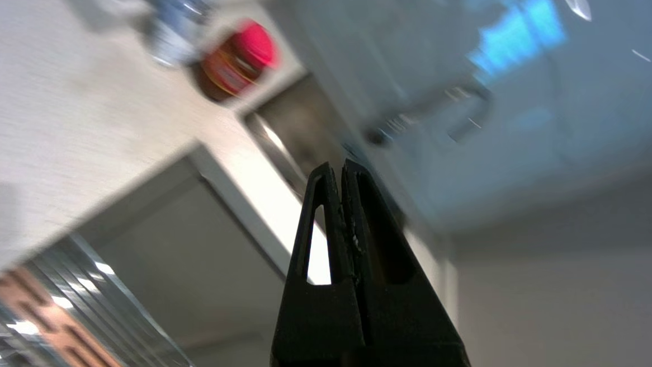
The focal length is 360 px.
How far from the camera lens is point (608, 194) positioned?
928 mm

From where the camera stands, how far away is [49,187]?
12.87 inches

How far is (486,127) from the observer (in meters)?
0.985

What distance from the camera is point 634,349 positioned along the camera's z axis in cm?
61.7

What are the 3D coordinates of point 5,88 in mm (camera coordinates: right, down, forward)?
(-304, -90, 331)

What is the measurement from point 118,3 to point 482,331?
0.886 meters

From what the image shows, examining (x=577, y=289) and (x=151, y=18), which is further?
(x=577, y=289)

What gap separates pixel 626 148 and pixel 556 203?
0.203 metres

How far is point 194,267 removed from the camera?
69.3cm

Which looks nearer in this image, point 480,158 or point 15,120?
point 15,120

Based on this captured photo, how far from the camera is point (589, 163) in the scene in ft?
3.134

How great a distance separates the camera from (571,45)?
2.764 ft

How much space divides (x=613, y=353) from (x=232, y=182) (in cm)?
69.8

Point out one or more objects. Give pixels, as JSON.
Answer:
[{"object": "rack", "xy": [51, 323]}]

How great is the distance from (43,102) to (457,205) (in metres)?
1.036

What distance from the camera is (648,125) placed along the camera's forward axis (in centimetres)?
87.7

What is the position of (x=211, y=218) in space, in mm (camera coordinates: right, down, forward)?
(-198, 60, 611)

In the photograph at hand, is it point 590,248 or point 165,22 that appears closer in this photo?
point 165,22
